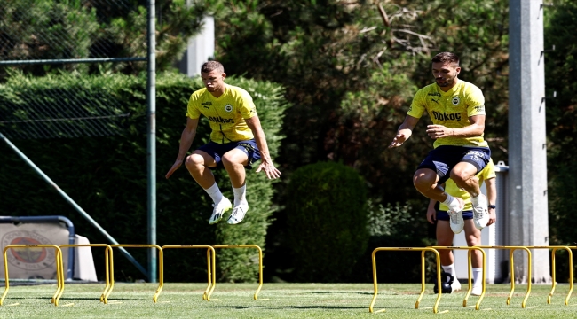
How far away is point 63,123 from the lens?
32062 mm

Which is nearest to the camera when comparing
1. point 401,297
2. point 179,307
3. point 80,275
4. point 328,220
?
point 179,307

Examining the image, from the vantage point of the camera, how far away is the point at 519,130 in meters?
31.3

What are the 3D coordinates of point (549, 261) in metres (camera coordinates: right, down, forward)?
(4.19, 1.64, 33.44)

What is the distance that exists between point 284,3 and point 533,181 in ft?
36.9

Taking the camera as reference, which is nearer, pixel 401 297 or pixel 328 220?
pixel 401 297

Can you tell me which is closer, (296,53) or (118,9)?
(118,9)

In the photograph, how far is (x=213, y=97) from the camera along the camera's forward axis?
2123 cm

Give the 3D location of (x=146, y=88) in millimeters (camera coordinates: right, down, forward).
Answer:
(-2076, -1048, 30578)

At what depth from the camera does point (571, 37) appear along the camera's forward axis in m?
37.3

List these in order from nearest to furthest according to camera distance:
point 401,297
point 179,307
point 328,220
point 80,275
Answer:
point 179,307, point 401,297, point 80,275, point 328,220

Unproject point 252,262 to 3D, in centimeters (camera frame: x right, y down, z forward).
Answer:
(-56, 161, 3247)

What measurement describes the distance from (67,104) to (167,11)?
368 centimetres

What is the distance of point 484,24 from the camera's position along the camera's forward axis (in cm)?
3937

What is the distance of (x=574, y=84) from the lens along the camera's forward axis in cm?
3687

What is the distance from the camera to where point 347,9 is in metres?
40.1

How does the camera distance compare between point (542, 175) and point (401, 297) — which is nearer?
point (401, 297)

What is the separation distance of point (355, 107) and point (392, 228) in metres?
2.54

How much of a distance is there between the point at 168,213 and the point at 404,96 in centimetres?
707

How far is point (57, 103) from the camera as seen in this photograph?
105 ft

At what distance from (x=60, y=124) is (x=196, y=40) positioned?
5.18 meters

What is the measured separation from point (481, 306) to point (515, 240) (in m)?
12.9

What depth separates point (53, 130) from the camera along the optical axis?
1266 inches
